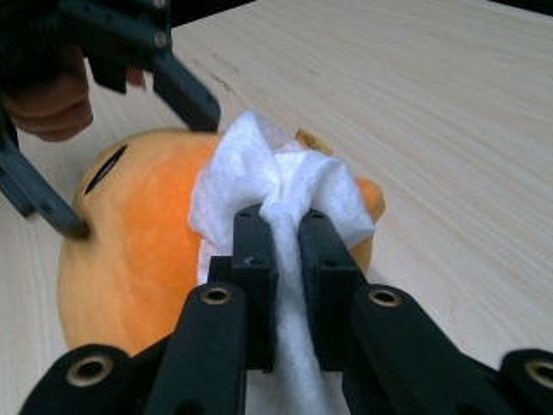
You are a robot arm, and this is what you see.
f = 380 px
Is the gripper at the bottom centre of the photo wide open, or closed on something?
Closed on the white wipe
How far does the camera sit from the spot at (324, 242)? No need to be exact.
About 8 centimeters.
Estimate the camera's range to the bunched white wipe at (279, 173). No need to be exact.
The depth is 10 centimeters.
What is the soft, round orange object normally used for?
It is a plush toy, used for playing with, cuddling or decoration.
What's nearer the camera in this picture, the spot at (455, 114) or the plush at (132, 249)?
The plush at (132, 249) is closer.
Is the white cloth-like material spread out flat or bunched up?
Bunched up
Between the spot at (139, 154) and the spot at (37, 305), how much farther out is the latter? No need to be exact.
The gap is 8 centimeters.
